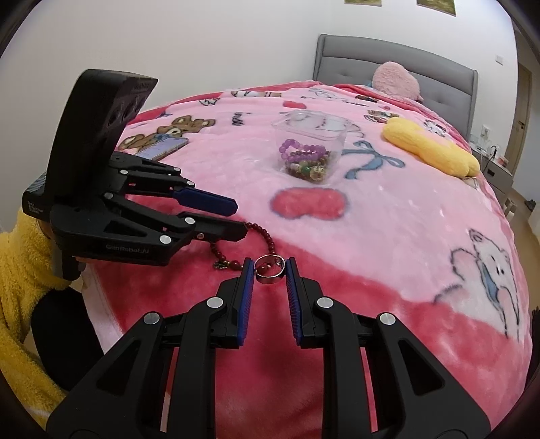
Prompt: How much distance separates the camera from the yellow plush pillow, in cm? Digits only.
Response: 35

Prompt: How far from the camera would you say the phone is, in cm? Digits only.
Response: 36

